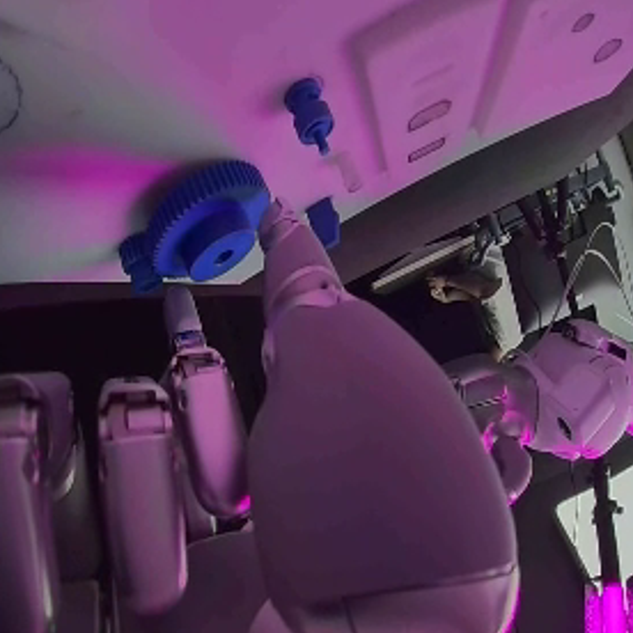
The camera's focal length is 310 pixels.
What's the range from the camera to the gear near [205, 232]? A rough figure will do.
It's about 5 in away.

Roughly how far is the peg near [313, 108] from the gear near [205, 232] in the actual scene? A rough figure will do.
About 2 in.

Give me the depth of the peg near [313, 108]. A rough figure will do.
Estimated at 4 in.

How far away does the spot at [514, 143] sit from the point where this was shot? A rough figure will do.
Roughly 9 in.

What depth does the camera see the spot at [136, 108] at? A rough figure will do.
It's about 3 in away.

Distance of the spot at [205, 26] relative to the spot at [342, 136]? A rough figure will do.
Straight line: 4 in.

